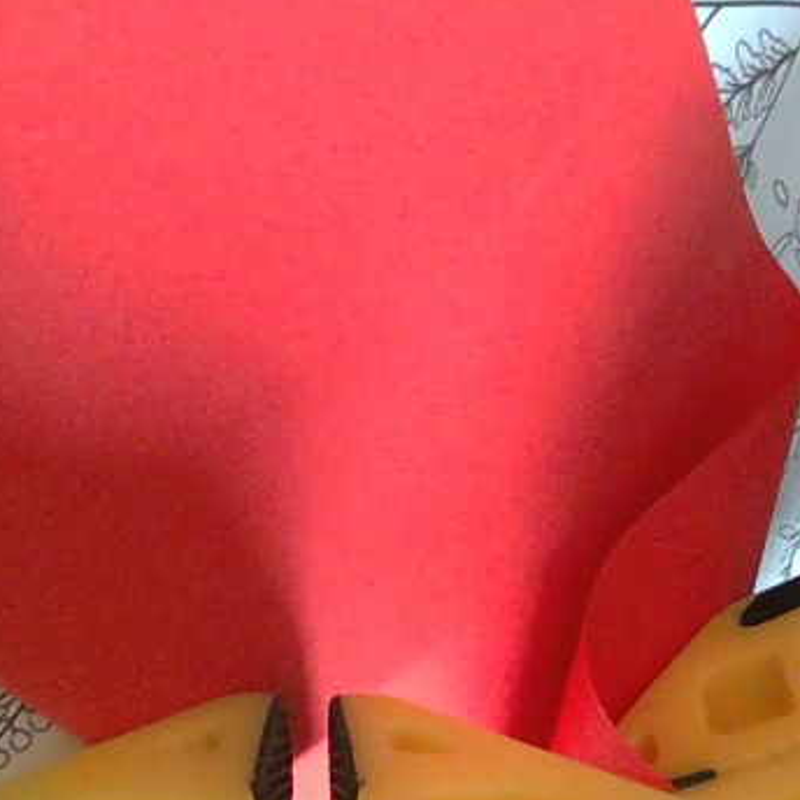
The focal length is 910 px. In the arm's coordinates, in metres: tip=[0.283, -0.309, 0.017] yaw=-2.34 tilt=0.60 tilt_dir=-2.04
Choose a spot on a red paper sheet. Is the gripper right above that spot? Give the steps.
Red paper sheet: at (205, 261)
Where the gripper would land: (302, 729)
Error right in the picture ~ -0.009 m
Error up in the picture ~ 0.050 m
Picture right, in the arm's axes = (cos(yaw), sin(yaw)) = (cos(-2.34), sin(-2.34)) = (-0.696, -0.718)
Picture up, in the arm's axes = (-sin(yaw), cos(yaw)) = (0.718, -0.696)
Move = error right * picture right + error up * picture up = -0.009 * (-0.696, -0.718) + 0.050 * (0.718, -0.696) = (0.042, -0.028) m
Target = tip + move = (0.283, -0.309) + (0.042, -0.028) = (0.325, -0.337) m
Length of the move = sqrt(0.042**2 + (-0.028)**2) = 0.050 m
Lined up (within 0.02 m)? 0.050 >= 0.02, so no
